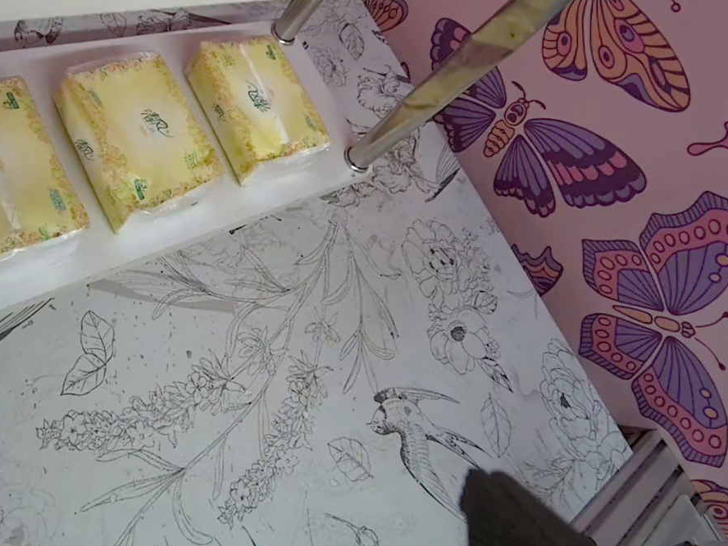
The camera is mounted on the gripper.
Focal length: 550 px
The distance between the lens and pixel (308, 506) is 488 millimetres.
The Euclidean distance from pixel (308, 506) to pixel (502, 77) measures 563 millimetres.
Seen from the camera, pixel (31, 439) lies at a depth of 366 millimetres.
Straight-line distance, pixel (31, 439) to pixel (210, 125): 276 millimetres.
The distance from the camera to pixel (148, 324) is 447 millimetres.
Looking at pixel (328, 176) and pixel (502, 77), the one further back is pixel (502, 77).
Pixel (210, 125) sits 467 millimetres from the camera.
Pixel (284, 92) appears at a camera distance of 491 millimetres.
